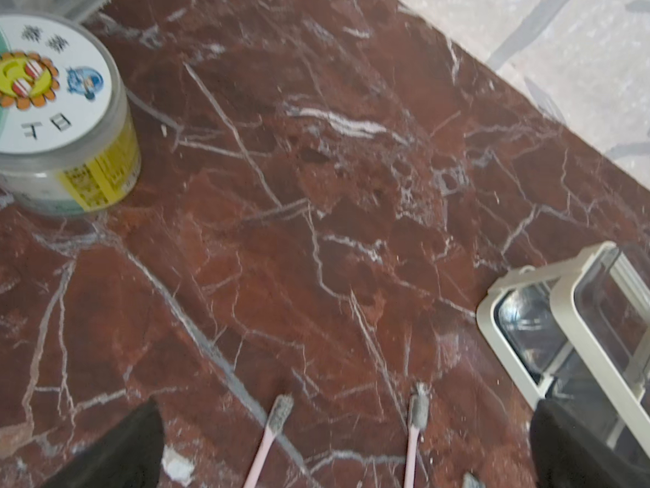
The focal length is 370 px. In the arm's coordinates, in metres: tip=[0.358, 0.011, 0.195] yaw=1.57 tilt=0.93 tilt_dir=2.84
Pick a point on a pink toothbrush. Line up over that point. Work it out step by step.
Pink toothbrush: at (283, 404)
Where the gripper would land: (244, 395)
Gap right in the picture ≈ 0.026 m
Gap up in the picture ≈ -0.006 m
Picture right, in the arm's axes = (cos(yaw), sin(yaw)) = (cos(1.57), sin(1.57)) = (0.001, 1.000)
Picture up, in the arm's axes = (-sin(yaw), cos(yaw)) = (-1.000, 0.001)
Move = gap right × picture right + gap up × picture up = 0.026 × (0.001, 1.000) + (-0.006) × (-1.000, 0.001) = (0.006, 0.026) m
Goal = tip + move = (0.358, 0.011) + (0.006, 0.026) = (0.364, 0.037) m
Length of the move = √(0.006² + 0.026²) = 0.027 m
Already lined up (within 0.02 m)? 0.027 ≥ 0.02, so no
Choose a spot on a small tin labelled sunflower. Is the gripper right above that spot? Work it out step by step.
Small tin labelled sunflower: at (20, 88)
Where the gripper would land: (244, 395)
Gap right in the picture ≈ -0.134 m
Gap up in the picture ≈ 0.132 m
Picture right, in the arm's axes = (cos(yaw), sin(yaw)) = (cos(1.57), sin(1.57)) = (0.001, 1.000)
Picture up, in the arm's axes = (-sin(yaw), cos(yaw)) = (-1.000, 0.001)
Move = gap right × picture right + gap up × picture up = -0.134 × (0.001, 1.000) + 0.132 × (-1.000, 0.001) = (-0.132, -0.134) m
Goal = tip + move = (0.358, 0.011) + (-0.132, -0.134) = (0.226, -0.123) m
Length of the move = √((-0.132)² + (-0.134)²) = 0.188 m
Lined up (within 0.02 m)? 0.188 ≥ 0.02, so no
